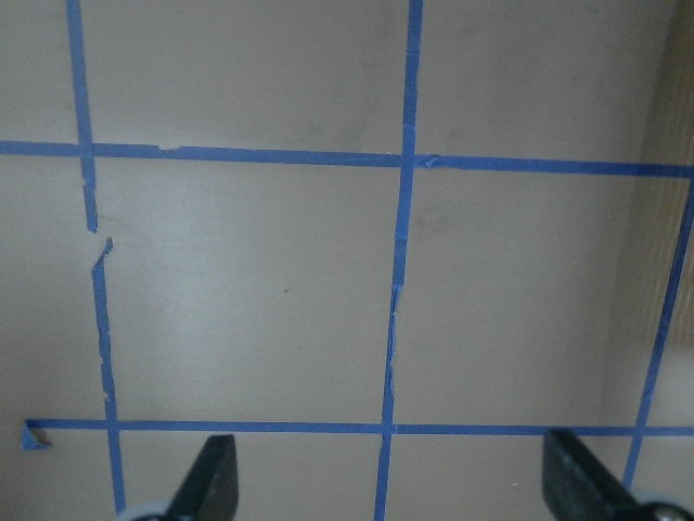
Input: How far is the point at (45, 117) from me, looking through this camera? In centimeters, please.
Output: 37.3 cm
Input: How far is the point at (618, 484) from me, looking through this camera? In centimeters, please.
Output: 11.4 cm
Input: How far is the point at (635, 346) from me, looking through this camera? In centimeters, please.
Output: 44.7 cm
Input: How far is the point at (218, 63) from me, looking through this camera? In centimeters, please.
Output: 36.7 cm
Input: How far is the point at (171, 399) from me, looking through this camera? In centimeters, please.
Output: 44.2 cm
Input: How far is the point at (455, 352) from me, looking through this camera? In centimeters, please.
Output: 44.1 cm
